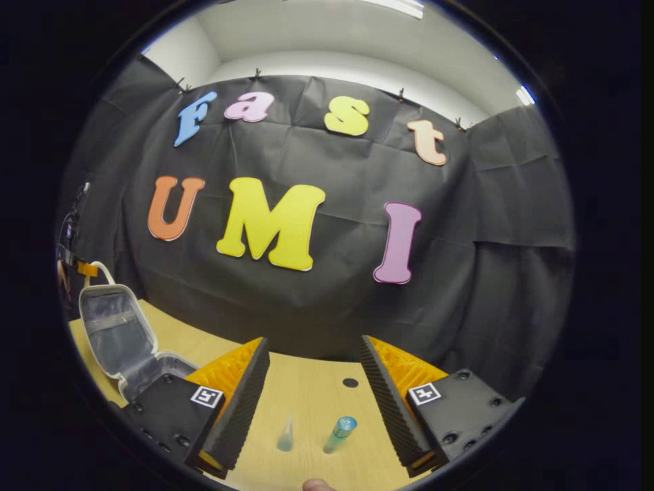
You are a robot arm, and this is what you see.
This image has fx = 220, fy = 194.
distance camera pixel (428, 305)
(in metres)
0.833 metres
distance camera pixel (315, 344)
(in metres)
0.766 metres
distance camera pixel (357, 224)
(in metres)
0.778 metres
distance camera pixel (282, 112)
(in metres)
0.812 metres
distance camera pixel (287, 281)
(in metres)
0.755 metres
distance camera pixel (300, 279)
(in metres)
0.757 metres
